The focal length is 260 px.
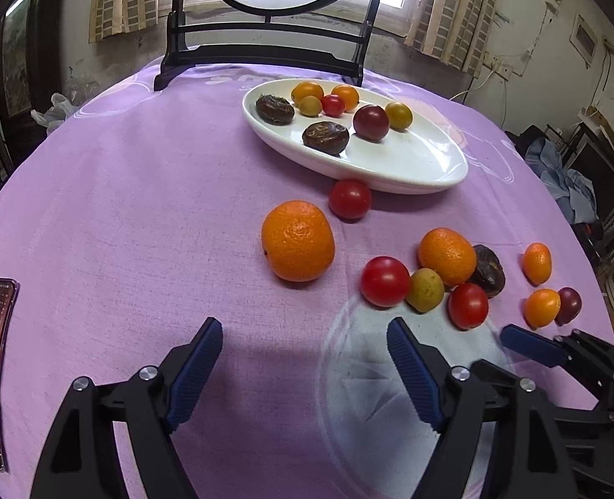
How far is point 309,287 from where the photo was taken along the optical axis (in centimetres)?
15.3

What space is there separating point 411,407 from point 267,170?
0.21 metres

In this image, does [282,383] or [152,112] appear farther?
[152,112]

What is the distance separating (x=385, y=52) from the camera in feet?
2.62

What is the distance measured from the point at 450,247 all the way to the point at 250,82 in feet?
1.21

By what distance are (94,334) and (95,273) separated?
43 millimetres

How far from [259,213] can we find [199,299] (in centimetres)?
7.6

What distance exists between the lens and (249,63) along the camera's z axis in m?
0.37

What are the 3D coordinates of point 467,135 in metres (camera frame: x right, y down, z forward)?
(0.294, -0.209, 0.372)

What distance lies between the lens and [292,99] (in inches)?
11.25

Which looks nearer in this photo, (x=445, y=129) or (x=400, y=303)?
(x=400, y=303)

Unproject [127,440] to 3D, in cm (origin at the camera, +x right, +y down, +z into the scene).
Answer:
(-9.0, 9.6, 7.8)

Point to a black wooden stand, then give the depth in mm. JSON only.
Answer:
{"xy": [262, 55], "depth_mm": 364}

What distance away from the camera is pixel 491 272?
0.527 feet

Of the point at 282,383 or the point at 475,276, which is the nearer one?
the point at 282,383

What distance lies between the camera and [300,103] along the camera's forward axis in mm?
272

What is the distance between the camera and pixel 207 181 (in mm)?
193

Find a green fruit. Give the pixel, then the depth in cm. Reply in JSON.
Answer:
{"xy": [425, 290], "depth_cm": 14.4}

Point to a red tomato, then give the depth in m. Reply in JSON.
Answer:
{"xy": [350, 198], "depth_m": 0.179}

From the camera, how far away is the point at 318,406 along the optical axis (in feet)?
0.37

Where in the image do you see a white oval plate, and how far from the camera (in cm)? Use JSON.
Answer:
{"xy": [413, 164], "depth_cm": 25.8}
